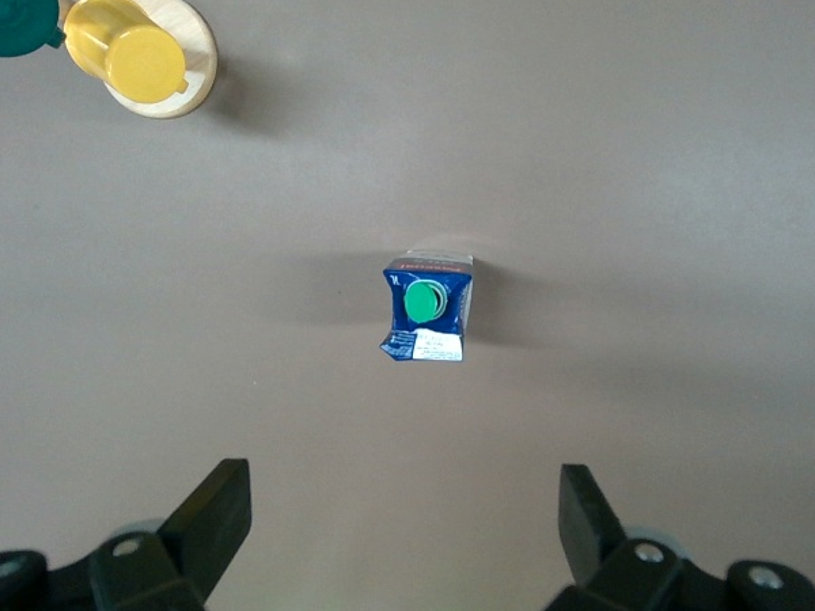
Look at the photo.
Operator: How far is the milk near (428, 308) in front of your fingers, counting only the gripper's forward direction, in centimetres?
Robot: 24.6
